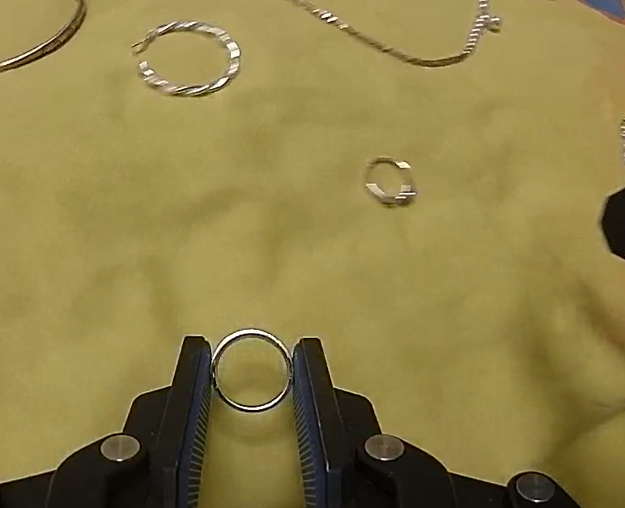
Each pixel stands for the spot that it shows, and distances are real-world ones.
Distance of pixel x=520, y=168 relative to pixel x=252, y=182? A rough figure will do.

about 121 mm

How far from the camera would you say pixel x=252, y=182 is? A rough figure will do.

about 168 mm

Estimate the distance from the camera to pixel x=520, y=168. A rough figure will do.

about 207 mm

